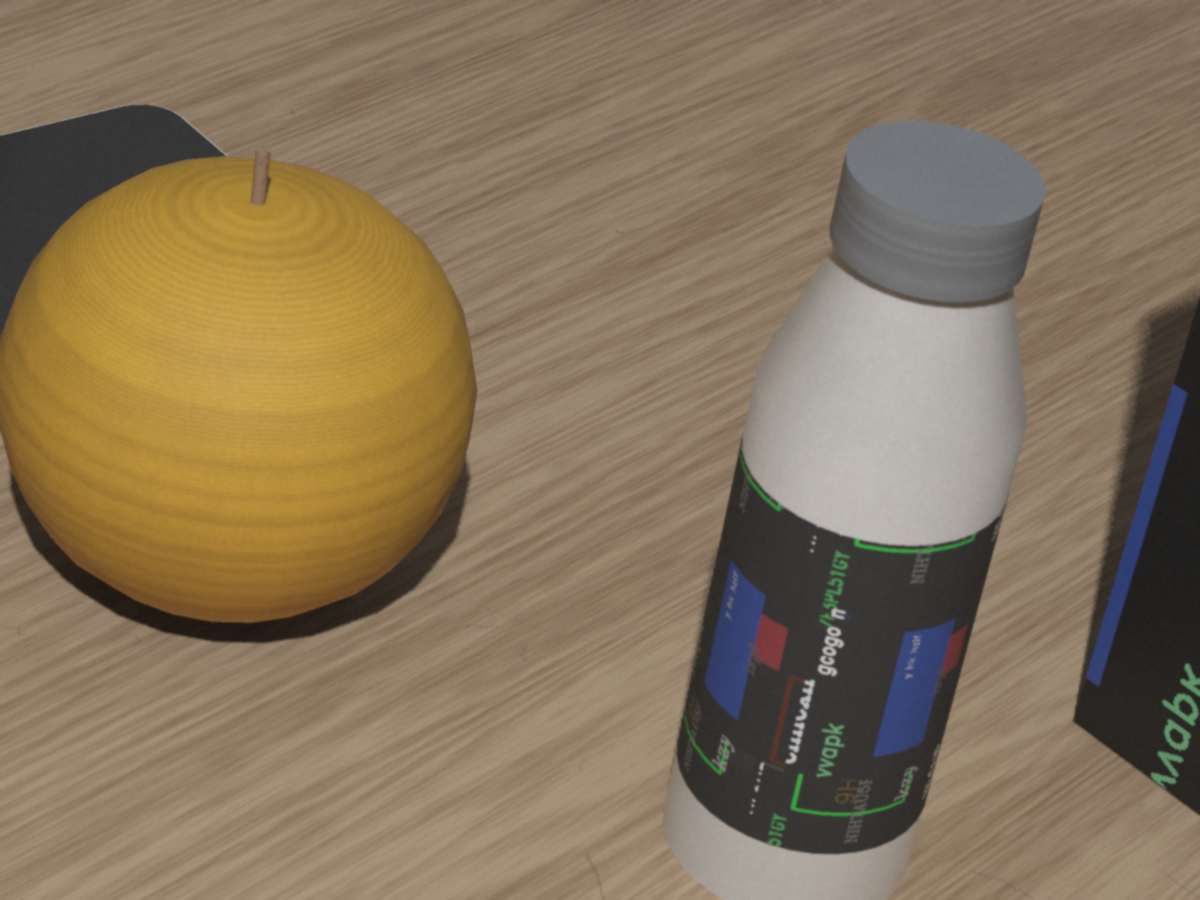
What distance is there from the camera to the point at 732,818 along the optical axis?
21.41 inches

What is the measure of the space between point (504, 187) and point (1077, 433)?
0.452ft

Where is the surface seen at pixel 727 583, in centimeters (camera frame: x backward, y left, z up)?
(-52.9, -2.0, -2.1)

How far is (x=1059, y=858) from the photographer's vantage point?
1.884 ft

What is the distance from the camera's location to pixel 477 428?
0.653m

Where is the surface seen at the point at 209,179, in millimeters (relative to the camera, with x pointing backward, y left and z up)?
(-569, 66, 46)

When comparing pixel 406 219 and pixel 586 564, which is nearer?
pixel 586 564

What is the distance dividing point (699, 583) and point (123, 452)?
124 mm

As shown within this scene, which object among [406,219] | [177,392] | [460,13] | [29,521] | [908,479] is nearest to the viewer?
[908,479]

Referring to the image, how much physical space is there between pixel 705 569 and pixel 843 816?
0.319 feet

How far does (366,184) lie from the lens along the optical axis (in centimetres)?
72.2

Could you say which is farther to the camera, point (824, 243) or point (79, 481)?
point (824, 243)

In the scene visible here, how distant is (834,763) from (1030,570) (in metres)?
0.122

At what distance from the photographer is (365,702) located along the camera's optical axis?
1.904ft

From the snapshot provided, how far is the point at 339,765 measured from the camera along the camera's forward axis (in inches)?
22.28

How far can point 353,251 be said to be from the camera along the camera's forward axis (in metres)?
0.560

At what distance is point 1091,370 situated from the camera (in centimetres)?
70.4
